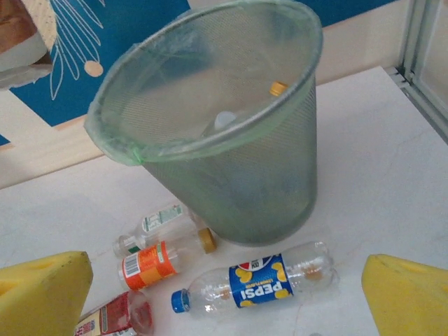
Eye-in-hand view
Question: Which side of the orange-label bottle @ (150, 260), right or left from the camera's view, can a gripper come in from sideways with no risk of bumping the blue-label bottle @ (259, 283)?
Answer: left

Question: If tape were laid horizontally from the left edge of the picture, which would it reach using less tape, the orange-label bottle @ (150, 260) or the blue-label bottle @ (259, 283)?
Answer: the orange-label bottle

